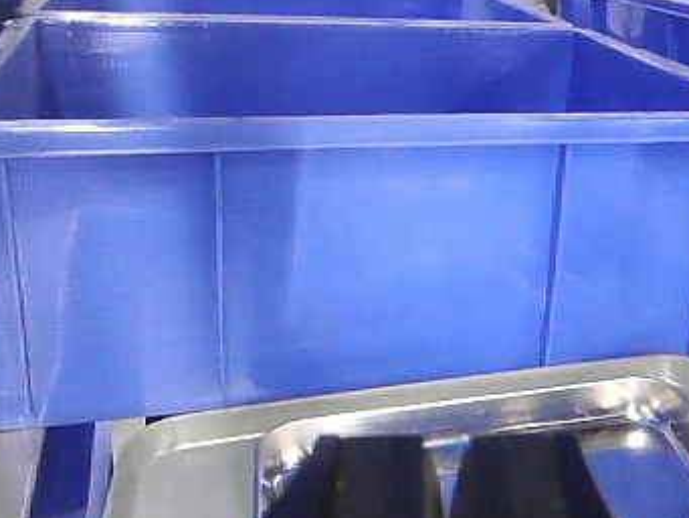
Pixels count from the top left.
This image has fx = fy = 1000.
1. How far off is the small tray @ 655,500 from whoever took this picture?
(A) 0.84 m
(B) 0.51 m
B
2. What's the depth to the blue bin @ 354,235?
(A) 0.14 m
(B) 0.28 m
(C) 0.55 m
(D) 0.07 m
C
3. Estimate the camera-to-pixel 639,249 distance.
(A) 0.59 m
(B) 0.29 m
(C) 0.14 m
A
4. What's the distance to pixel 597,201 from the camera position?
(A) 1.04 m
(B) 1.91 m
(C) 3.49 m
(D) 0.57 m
D
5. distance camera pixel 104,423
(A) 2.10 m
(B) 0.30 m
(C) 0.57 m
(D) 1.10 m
C
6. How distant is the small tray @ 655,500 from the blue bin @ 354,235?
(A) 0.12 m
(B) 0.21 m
B
